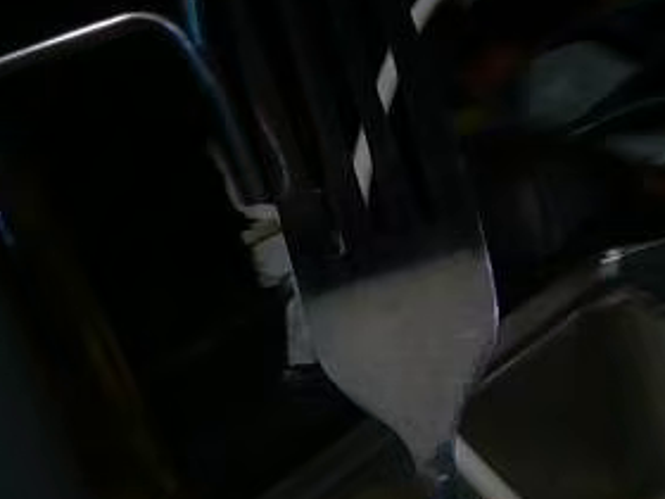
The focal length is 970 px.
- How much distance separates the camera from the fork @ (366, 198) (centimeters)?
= 13.1
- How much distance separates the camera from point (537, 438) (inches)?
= 22.5
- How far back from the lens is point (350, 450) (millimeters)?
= 530
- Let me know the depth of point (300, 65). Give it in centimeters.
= 13.7
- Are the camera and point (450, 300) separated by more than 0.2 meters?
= No
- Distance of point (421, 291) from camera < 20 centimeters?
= Yes
